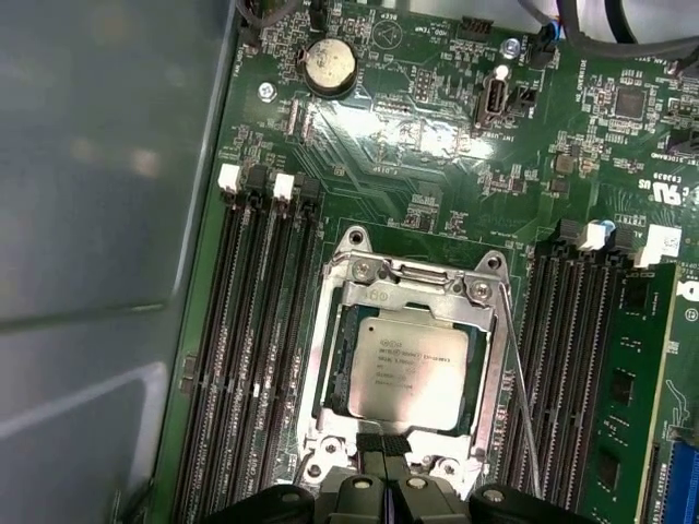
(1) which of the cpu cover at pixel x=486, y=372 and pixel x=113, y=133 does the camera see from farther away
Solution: cpu cover at pixel x=486, y=372
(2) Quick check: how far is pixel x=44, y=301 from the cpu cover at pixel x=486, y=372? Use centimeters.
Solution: 14.7
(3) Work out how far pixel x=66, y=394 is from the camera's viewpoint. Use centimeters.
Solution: 11.2
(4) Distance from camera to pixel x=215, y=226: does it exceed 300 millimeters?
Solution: nope
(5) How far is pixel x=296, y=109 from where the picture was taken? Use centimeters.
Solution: 17.5
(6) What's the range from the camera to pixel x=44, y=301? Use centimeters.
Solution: 9.6
